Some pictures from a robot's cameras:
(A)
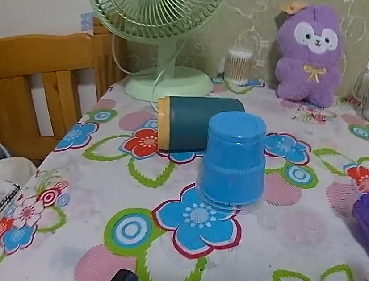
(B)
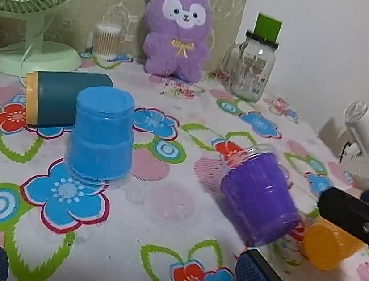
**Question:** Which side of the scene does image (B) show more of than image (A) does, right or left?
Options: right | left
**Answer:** right

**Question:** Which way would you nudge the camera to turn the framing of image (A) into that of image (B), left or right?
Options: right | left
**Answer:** right

